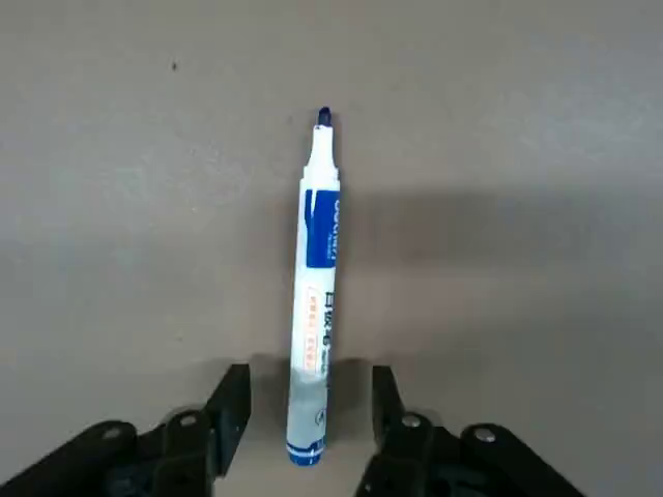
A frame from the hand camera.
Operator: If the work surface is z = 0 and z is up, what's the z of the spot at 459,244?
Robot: Approx. 0.0 cm.
